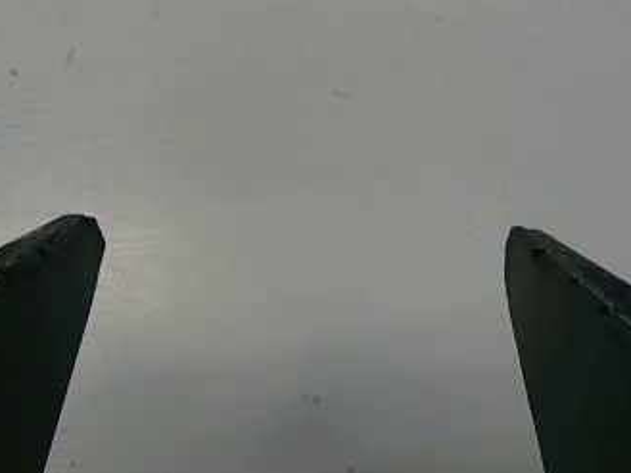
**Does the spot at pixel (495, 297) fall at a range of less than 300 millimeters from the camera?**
no

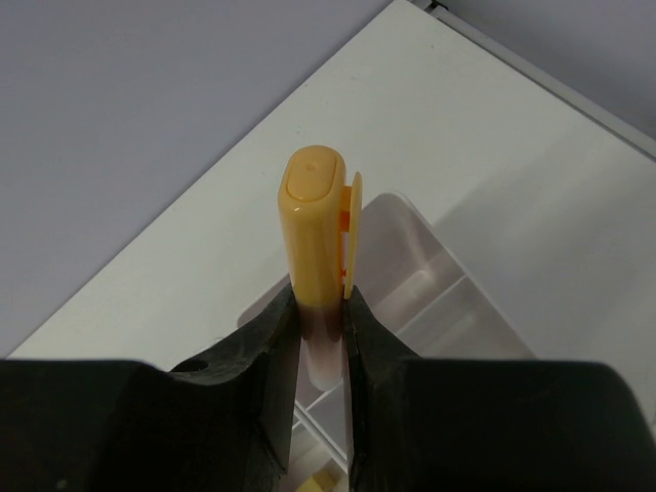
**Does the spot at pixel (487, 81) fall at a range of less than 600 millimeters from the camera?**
yes

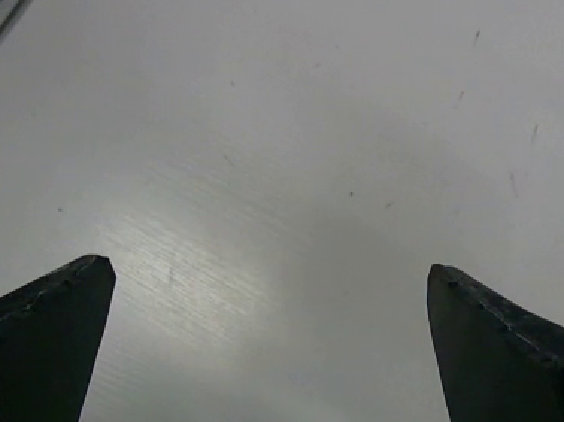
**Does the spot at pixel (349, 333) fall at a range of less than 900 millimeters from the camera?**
yes

